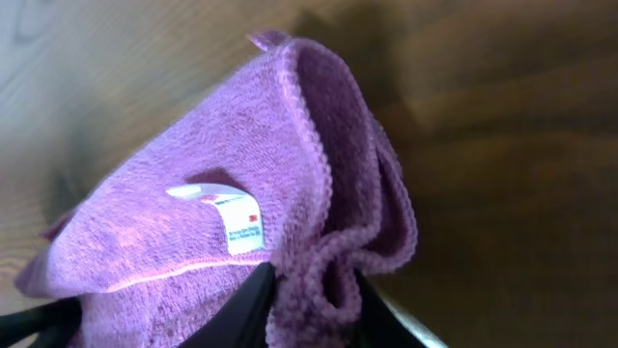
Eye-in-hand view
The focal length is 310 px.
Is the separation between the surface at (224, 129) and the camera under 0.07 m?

No.

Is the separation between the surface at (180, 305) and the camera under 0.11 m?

No.

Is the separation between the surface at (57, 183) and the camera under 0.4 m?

Yes.

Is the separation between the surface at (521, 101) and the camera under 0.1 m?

Yes.

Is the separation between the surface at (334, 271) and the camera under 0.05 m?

No.

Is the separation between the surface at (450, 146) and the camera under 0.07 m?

No.

